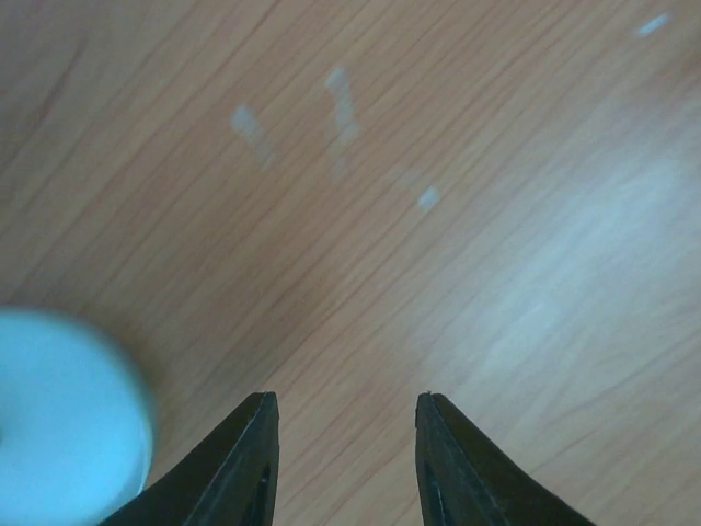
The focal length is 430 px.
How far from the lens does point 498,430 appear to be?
154 millimetres

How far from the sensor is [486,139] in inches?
5.48

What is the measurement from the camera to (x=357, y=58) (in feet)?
0.440

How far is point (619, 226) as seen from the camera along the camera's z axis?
5.71 inches

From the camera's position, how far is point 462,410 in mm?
152

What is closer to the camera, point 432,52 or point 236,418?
point 236,418

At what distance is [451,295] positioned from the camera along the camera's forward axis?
0.479ft

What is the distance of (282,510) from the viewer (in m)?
0.154

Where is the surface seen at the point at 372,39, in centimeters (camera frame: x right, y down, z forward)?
(0.8, -7.1, 13.3)

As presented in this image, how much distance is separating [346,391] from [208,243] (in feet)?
0.225

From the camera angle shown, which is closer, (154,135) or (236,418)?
(236,418)

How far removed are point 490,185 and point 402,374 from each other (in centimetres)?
7.0

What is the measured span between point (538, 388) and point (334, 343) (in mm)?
75

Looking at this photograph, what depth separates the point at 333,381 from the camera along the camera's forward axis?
14.9 cm

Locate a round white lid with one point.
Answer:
[66,421]

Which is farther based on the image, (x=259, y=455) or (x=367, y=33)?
(x=367, y=33)

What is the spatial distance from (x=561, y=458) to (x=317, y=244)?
119 mm

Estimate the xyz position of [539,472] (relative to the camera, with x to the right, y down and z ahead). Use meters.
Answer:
(0.071, 0.077, 0.157)
